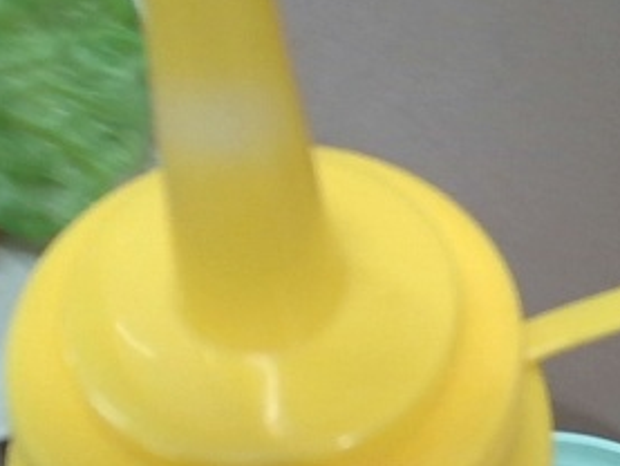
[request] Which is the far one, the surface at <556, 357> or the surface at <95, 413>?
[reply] The surface at <556, 357>
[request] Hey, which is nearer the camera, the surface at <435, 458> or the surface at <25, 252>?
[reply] The surface at <435, 458>
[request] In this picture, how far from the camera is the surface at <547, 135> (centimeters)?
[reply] About 32.5 centimetres
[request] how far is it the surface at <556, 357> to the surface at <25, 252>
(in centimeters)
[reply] About 19.9 centimetres
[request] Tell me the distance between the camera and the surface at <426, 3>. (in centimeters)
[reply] About 33.3 centimetres
